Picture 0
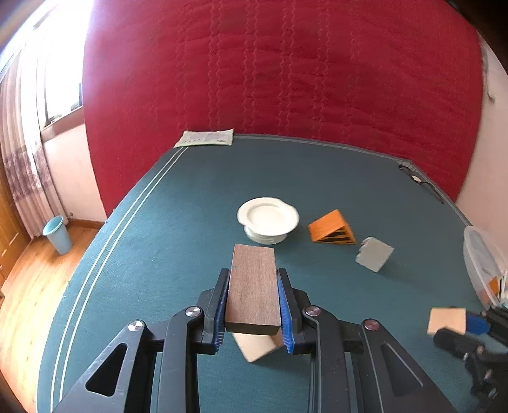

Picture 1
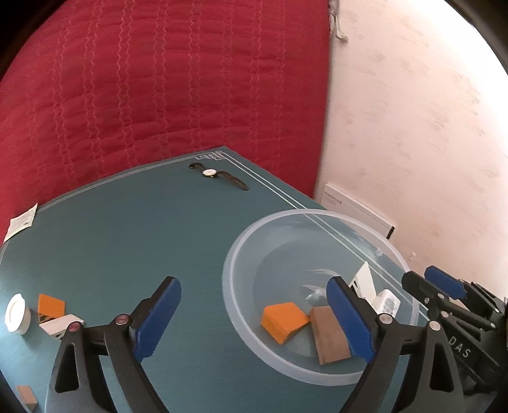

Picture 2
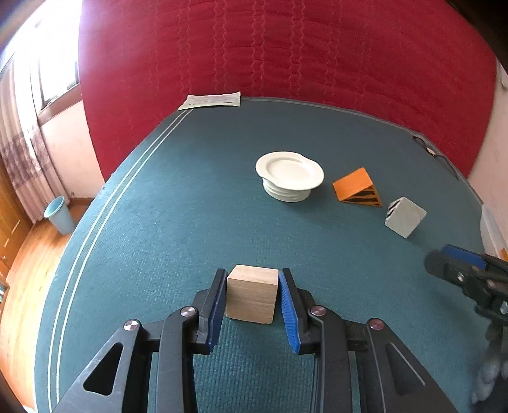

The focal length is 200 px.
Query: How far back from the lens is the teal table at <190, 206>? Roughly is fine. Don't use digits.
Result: One hundred seventy-seven millimetres.
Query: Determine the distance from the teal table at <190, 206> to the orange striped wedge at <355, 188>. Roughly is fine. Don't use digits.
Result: One hundred sixty-four millimetres.
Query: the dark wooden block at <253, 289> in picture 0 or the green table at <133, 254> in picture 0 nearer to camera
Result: The dark wooden block.
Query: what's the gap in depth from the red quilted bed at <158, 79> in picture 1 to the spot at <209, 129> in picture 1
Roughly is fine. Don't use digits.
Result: One hundred sixty-six millimetres.
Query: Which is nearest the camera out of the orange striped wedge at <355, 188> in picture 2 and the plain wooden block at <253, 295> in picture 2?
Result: The plain wooden block.
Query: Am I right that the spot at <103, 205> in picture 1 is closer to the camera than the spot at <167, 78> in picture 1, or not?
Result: Yep.
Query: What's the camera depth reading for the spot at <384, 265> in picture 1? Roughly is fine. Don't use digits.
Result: Two hundred twenty-six millimetres.
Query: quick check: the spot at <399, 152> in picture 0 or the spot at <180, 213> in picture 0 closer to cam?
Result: The spot at <180, 213> in picture 0.
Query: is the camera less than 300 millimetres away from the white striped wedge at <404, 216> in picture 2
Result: Yep.
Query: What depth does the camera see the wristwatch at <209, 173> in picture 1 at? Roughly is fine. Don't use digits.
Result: Four hundred fourteen millimetres.
